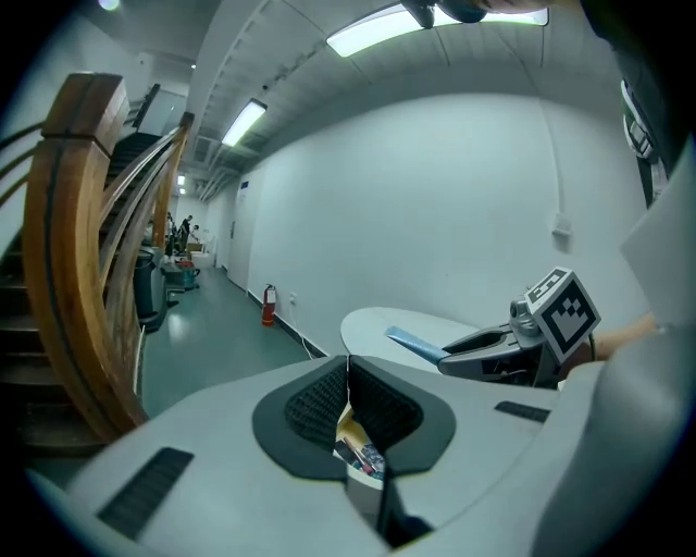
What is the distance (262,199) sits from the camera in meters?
2.145

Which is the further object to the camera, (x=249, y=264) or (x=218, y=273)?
(x=218, y=273)

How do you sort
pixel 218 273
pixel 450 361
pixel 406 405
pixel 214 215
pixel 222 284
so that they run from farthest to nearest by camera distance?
pixel 214 215 > pixel 218 273 > pixel 222 284 > pixel 450 361 > pixel 406 405

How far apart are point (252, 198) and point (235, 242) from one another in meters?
0.949

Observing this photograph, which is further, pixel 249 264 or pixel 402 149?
pixel 249 264

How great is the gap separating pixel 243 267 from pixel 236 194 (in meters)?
1.953

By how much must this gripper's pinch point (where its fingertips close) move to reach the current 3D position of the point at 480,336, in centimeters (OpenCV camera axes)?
(18.2, 3.6, 8.1)

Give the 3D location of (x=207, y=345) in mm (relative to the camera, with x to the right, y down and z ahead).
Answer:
(-1293, 660, 1182)

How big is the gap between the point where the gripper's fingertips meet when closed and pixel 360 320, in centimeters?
50.3

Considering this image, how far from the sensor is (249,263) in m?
2.385

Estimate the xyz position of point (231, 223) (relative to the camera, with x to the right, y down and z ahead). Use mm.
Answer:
(-2671, -1162, 3253)

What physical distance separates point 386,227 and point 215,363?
1.666m

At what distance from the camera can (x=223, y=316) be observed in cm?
174.2

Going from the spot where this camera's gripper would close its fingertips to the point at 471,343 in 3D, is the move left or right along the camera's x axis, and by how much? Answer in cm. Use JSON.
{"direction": "right", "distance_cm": 17.2}

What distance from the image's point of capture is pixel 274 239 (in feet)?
6.136

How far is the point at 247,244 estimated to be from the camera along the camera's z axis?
2428 mm

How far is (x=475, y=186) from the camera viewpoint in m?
0.677

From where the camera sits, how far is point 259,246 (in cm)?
214.9

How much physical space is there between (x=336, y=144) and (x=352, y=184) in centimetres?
52.9

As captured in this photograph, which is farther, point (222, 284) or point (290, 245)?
point (222, 284)

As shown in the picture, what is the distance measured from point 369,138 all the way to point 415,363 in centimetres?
145.7

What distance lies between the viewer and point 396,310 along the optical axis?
0.783 meters

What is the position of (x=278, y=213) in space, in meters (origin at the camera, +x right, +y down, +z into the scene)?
(-0.819, -0.722, 1.830)

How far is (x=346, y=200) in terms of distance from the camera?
1.205 m

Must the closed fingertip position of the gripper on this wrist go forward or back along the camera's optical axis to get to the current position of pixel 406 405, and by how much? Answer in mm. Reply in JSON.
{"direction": "back", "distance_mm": 55}

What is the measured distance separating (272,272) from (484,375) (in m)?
2.068

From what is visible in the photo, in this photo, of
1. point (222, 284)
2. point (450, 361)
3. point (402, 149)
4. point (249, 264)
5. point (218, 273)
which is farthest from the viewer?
point (218, 273)
